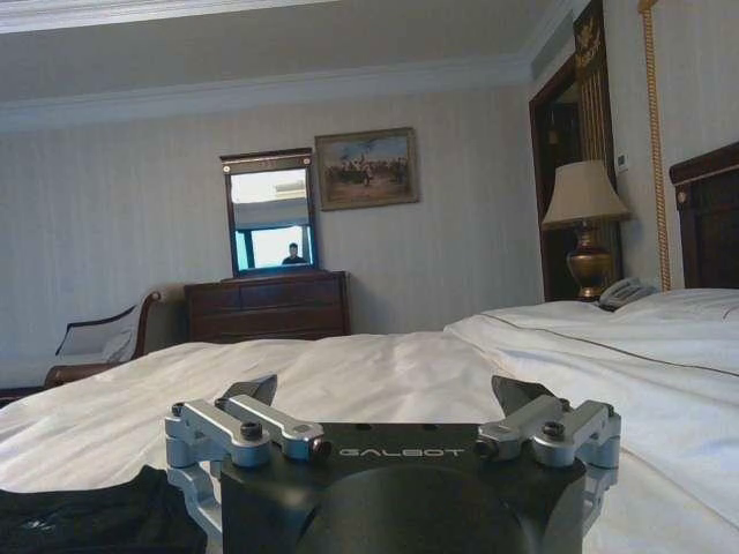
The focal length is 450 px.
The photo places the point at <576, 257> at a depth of 2.3 m.
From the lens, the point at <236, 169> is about 3.5 m away.
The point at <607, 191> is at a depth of 2.2 m.
